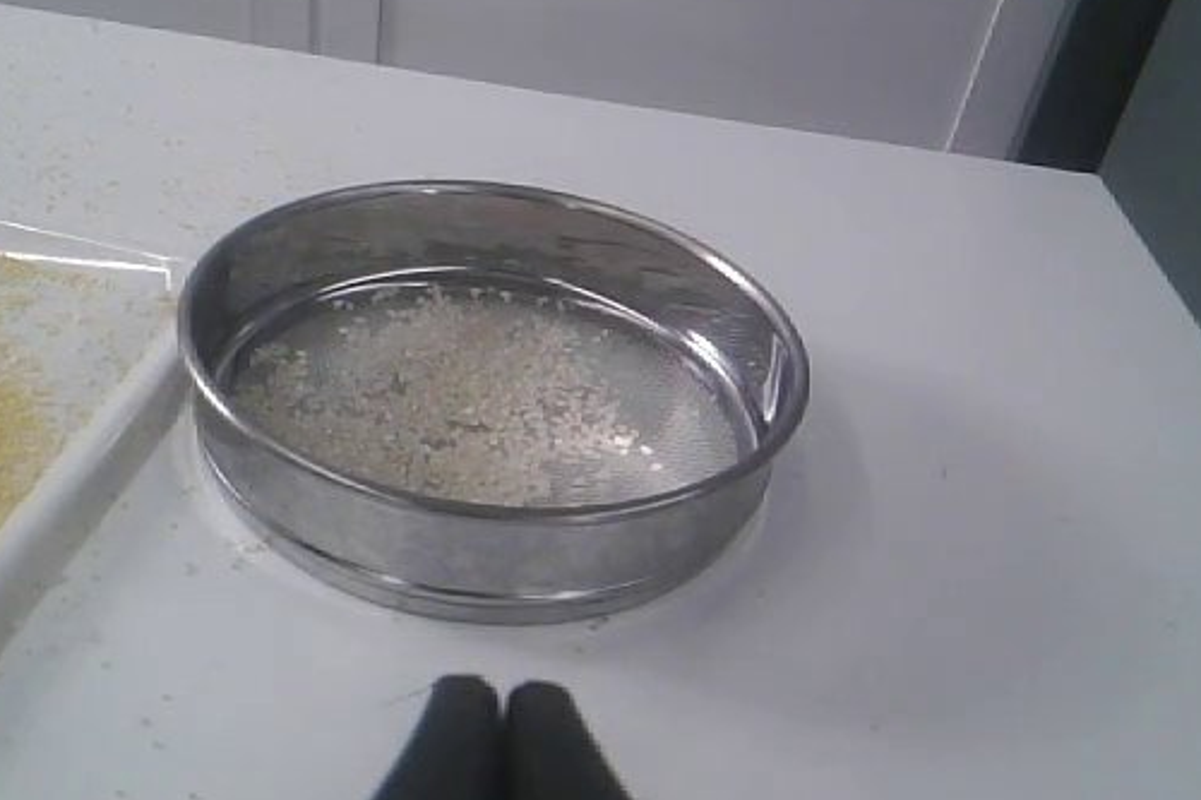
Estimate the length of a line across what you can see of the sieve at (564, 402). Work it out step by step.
True size ≈ 18.5 cm
Edge pixels: (195, 402), (805, 402)
Apparent size = 805 - 195 = 610 px
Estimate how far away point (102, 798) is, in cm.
28.2
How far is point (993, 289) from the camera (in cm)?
54.6
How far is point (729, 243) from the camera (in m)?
0.561
